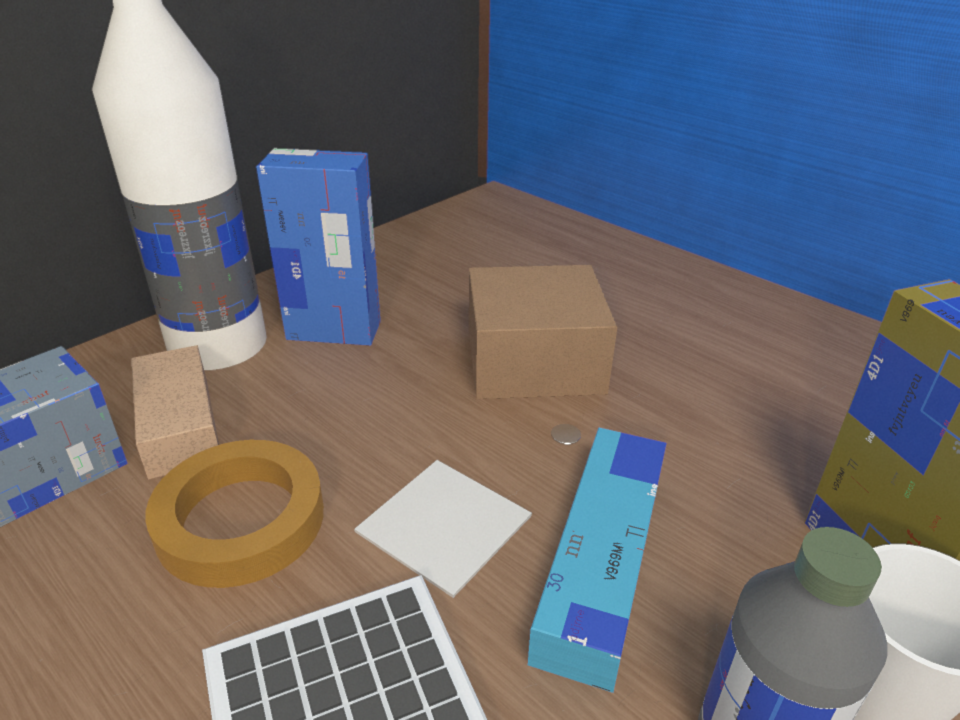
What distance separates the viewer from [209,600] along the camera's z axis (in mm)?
451

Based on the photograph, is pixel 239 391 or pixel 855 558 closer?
pixel 855 558

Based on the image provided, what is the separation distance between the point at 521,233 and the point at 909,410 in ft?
1.768

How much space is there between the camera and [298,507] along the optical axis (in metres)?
0.482

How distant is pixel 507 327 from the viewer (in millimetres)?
580

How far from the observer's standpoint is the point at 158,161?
537 millimetres

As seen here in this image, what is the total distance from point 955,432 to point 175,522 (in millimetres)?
456

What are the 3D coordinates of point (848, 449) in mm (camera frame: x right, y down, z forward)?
(228, 55, 454)

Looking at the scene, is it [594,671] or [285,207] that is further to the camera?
[285,207]

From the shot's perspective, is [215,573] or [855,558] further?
[215,573]

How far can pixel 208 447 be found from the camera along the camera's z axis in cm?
53.9

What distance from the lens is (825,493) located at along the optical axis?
0.481 m

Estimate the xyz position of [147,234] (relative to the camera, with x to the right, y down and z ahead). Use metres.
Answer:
(-0.260, -0.098, 0.574)

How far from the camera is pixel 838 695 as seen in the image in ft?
0.988

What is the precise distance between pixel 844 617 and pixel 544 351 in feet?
1.082

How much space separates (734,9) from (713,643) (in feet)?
1.888

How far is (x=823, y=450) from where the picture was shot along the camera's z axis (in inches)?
22.40
